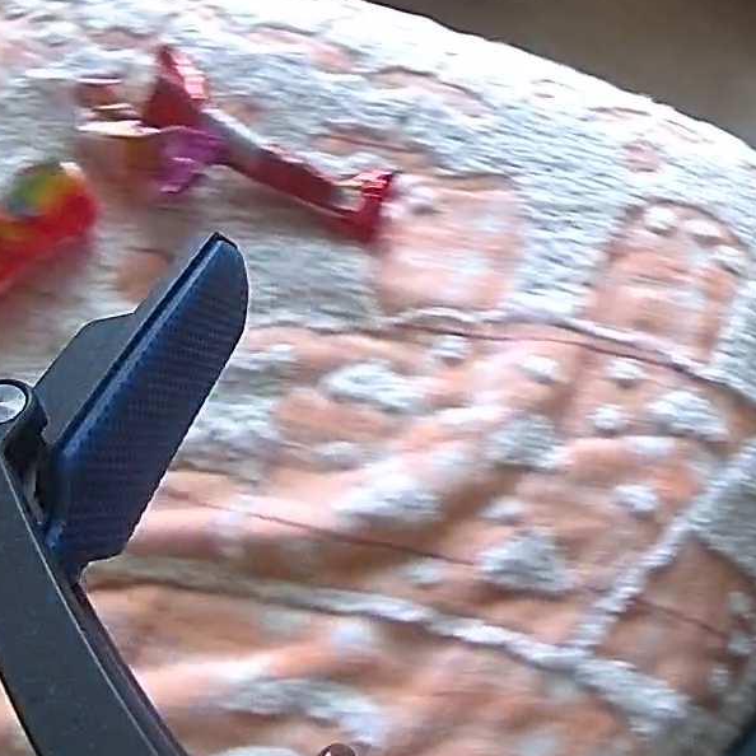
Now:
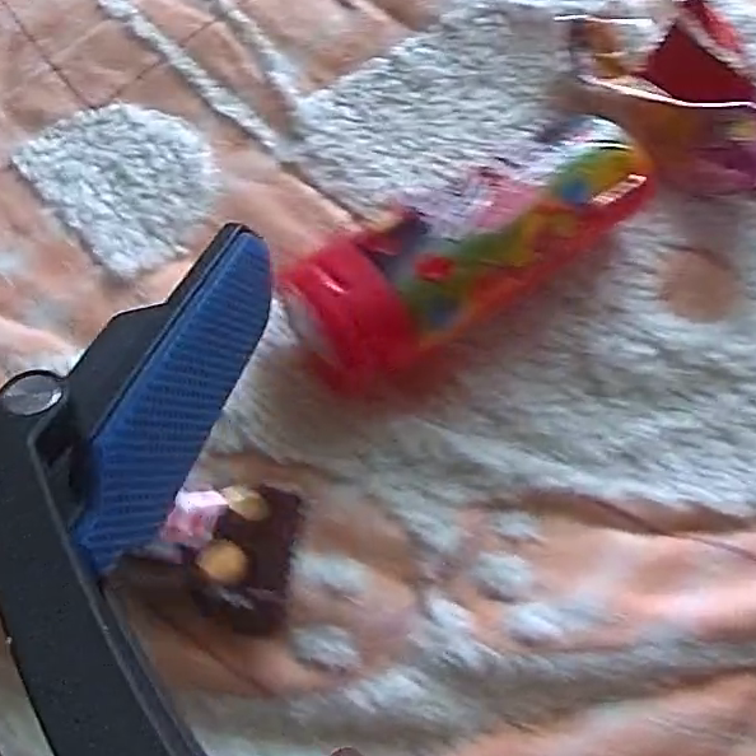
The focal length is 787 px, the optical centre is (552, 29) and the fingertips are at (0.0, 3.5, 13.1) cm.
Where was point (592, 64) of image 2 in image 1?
[91, 116]
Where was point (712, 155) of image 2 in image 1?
[153, 173]
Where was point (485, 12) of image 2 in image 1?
[24, 89]
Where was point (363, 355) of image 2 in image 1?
out of view
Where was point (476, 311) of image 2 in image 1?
out of view
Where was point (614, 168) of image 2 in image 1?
[54, 189]
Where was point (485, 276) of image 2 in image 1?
out of view
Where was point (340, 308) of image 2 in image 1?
out of view
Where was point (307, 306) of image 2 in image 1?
out of view
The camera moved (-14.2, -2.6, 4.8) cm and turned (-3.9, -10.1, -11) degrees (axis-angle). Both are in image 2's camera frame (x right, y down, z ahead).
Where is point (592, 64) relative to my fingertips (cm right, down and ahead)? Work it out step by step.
In image 1: (91, 116)
Lens distortion: too large to triangulate
Estimated depth ≈ 24.1 cm
Right of the camera = (x - centre x) · depth / focal length = (592 - 552) · 24.1 / 787 = 1.2 cm
Down from the camera = (y - centre y) · depth / focal length = (64 - 29) · 24.1 / 787 = 1.1 cm
Offset = (right, down, depth) - fingertips = (1.2, 1.1, 24.1) - (0.0, 3.5, 13.1) = (1.2, -2.4, 11.0) cm
If I closed now, would that point be between the fingertips? no
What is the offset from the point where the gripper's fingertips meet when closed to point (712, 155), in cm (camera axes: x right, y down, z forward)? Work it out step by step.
In image 1: (153, 173)
Lens distortion: too large to triangulate
Estimated depth ≈ 21.4 cm
Right of the camera = (x - centre x) · depth / focal length = (712 - 552) · 21.4 / 787 = 4.4 cm
Down from the camera = (y - centre y) · depth / focal length = (155 - 29) · 21.4 / 787 = 3.4 cm
Offset = (right, down, depth) - fingertips = (4.4, 3.4, 21.4) - (0.0, 3.5, 13.1) = (4.4, -0.1, 8.3) cm
If I closed now, would that point be between the fingertips? no
